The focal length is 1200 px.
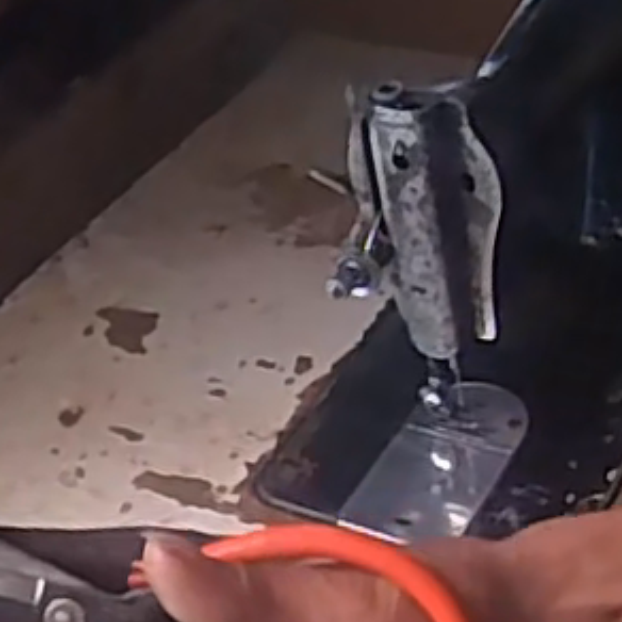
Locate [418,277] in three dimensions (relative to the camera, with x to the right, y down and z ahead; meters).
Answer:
(0.051, -0.016, 0.566)

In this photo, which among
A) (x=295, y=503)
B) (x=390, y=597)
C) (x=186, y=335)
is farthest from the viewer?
(x=186, y=335)

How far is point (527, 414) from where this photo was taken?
627 mm

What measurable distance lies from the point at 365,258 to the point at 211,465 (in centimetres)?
15.1

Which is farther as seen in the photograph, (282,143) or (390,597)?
(282,143)

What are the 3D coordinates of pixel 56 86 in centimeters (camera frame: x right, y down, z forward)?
(-27.9, -24.9, 138.1)

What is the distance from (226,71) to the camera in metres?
1.054

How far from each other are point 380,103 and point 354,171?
0.051 meters

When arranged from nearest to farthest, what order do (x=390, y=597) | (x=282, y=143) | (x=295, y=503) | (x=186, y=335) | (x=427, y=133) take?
(x=390, y=597), (x=427, y=133), (x=295, y=503), (x=186, y=335), (x=282, y=143)

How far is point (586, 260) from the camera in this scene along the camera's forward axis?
2.374 ft

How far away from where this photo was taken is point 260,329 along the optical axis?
0.726m

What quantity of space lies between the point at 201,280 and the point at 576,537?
17.04 inches

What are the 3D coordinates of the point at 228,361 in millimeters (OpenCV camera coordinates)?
(-47, 29, 709)

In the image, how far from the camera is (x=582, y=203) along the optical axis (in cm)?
72.9

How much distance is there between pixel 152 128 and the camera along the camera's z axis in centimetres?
103.2

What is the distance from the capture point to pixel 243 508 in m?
0.615

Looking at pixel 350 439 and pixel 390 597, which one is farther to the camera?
pixel 350 439

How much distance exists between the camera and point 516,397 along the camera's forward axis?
2.090 feet

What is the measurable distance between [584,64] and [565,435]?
21.3 cm

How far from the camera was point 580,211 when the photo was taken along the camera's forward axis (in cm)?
73.2

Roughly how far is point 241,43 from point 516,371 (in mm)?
514

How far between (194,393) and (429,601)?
0.357 metres

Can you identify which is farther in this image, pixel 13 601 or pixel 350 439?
pixel 350 439
